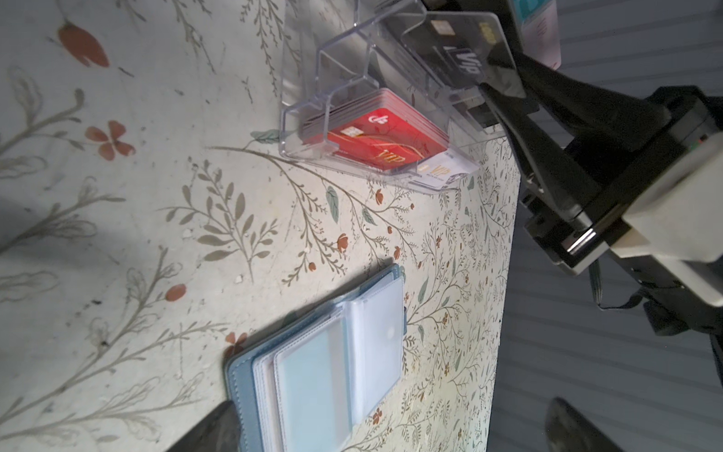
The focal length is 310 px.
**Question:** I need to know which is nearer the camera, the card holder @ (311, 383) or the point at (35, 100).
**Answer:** point at (35, 100)

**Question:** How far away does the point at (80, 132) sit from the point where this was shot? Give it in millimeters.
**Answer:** 108

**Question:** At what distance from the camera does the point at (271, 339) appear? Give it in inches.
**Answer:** 6.5

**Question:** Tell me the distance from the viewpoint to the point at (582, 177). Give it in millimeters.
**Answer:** 146

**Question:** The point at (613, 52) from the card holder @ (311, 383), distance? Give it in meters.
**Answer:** 0.624

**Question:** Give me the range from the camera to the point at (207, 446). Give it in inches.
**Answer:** 3.2

